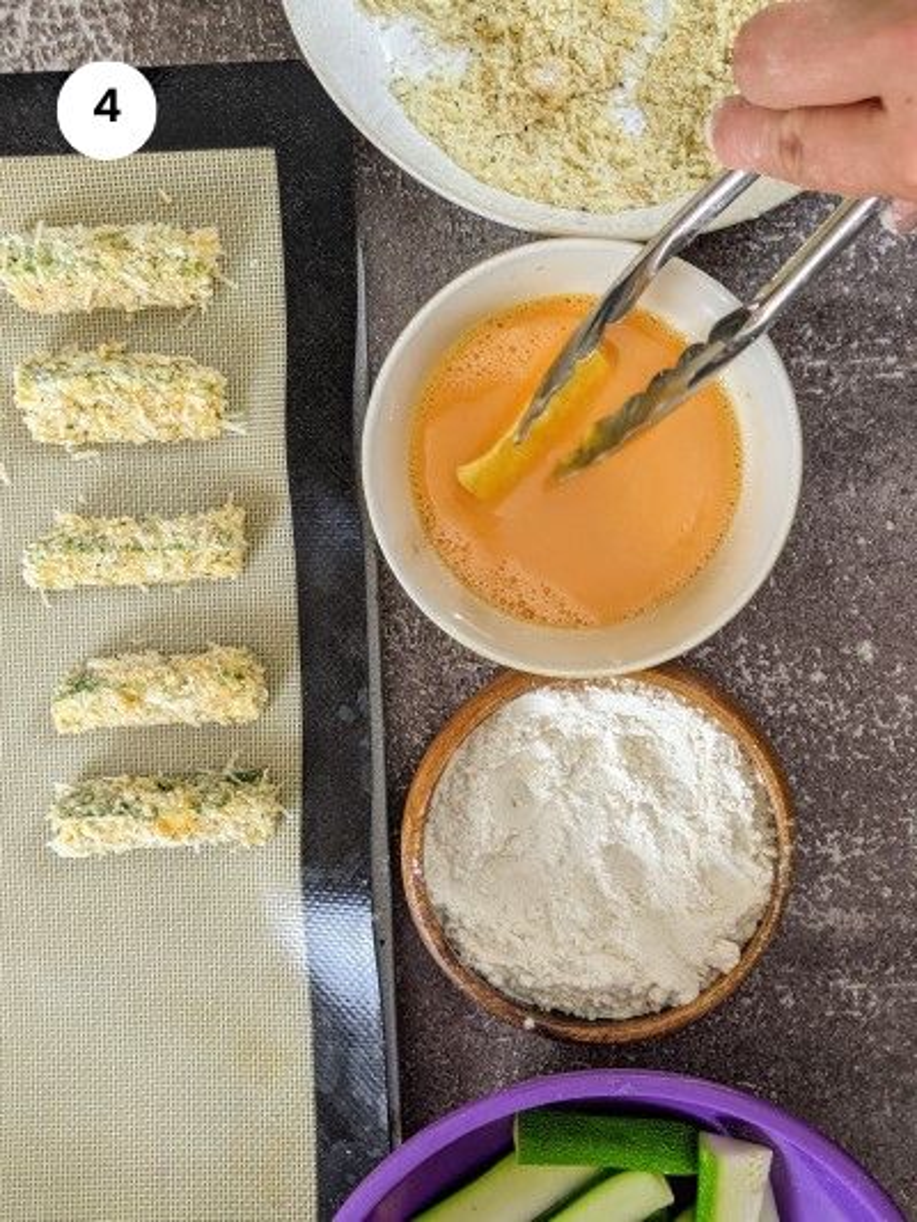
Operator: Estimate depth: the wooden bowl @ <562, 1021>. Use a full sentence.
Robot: The wooden bowl @ <562, 1021> appears at a camera distance of 81.1 cm.
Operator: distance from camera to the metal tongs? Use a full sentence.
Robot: The metal tongs is at a depth of 74.8 cm.
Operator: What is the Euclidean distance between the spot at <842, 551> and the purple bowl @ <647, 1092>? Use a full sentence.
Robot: The Euclidean distance from the spot at <842, 551> to the purple bowl @ <647, 1092> measures 20.8 cm.
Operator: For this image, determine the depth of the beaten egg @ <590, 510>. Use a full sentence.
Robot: The beaten egg @ <590, 510> is at a depth of 80.7 cm.
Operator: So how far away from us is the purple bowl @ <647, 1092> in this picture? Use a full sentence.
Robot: Relative to the camera, the purple bowl @ <647, 1092> sits at a depth of 78.2 cm.
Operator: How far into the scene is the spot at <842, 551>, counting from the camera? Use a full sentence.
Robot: The spot at <842, 551> appears at a camera distance of 84.7 cm.
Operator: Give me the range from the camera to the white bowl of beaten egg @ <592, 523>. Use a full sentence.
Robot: In camera coordinates, the white bowl of beaten egg @ <592, 523> has a depth of 80.8 cm.
